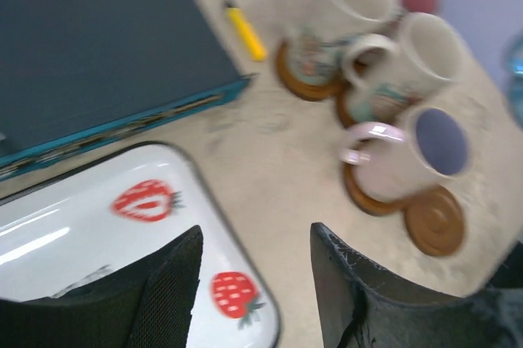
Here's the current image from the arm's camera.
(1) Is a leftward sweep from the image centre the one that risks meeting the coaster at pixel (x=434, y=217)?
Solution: no
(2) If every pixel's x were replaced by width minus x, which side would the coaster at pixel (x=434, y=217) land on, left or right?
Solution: left
